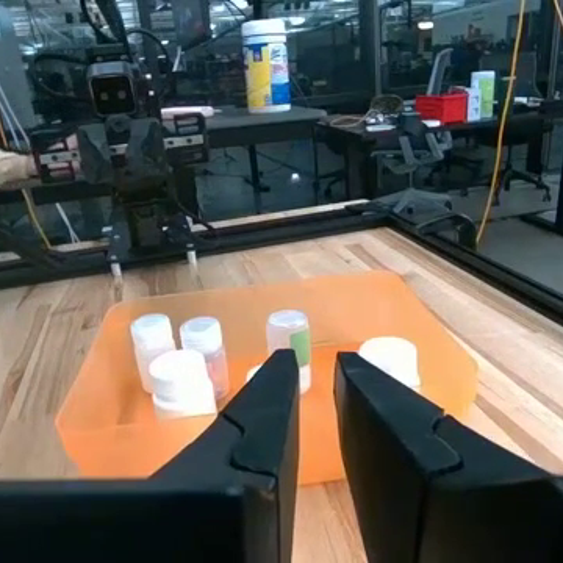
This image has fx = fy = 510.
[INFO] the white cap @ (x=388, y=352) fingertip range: 21.0 cm
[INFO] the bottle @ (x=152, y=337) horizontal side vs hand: Left
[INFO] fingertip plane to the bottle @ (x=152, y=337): 25.3 cm
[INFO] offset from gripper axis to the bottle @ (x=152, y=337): 10.4 cm left; 11.9 cm down
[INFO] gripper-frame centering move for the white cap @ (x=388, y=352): 5.9 cm right; 9.3 cm down
